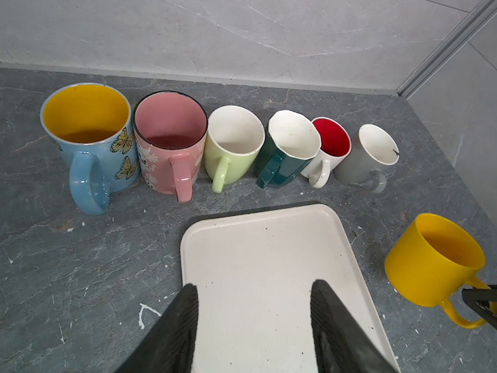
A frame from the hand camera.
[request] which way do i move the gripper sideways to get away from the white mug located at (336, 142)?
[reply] left
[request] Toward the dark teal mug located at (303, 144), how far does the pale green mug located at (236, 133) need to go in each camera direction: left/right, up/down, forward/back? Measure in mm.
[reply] right by 106 mm, down by 17 mm and forward by 4 mm
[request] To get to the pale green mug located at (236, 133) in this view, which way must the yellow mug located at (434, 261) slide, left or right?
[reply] left
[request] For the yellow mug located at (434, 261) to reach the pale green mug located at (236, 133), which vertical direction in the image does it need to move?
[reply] up
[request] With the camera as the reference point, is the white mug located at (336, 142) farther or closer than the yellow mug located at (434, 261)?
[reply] farther
